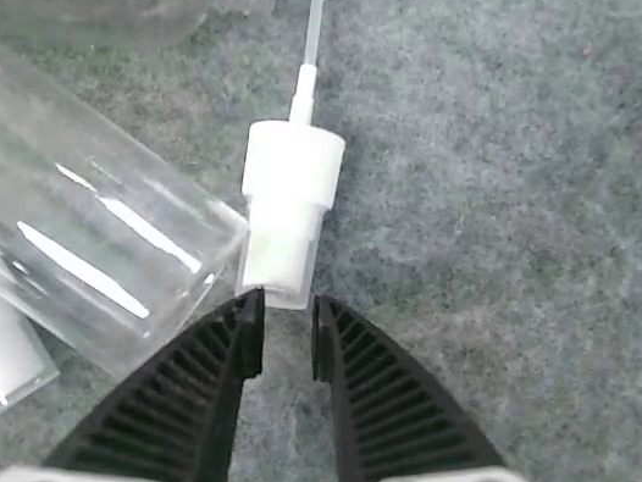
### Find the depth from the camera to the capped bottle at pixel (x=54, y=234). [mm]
144 millimetres

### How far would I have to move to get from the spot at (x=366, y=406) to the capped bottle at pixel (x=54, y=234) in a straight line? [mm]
96 millimetres

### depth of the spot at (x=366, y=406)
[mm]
95 millimetres

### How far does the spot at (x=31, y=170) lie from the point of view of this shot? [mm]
145 millimetres

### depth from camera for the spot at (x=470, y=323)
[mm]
140 millimetres

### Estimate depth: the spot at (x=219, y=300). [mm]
142 millimetres

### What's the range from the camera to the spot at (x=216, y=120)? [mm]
146 millimetres

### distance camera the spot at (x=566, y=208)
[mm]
142 millimetres

